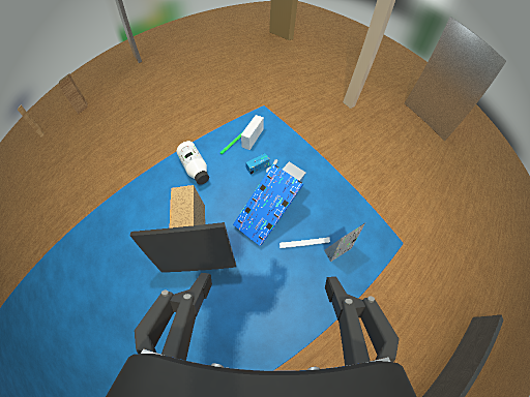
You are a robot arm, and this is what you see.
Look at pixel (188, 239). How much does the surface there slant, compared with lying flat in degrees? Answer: 71°
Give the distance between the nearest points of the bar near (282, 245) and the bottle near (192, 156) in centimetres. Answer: 20cm
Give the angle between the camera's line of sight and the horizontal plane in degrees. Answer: 64°
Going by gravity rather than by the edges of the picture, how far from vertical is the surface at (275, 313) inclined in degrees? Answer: 90°
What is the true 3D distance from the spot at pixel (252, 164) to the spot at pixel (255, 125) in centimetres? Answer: 10cm
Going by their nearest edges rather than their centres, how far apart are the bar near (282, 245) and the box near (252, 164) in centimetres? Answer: 17cm
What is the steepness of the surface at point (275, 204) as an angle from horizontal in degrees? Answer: 29°
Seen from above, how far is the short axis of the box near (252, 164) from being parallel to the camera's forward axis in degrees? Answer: 33°
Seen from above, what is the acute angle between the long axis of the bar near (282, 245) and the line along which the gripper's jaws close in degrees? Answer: 7°
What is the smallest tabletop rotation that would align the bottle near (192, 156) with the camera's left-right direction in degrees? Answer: 56°
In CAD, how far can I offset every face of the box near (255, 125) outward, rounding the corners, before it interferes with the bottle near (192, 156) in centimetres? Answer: 10cm
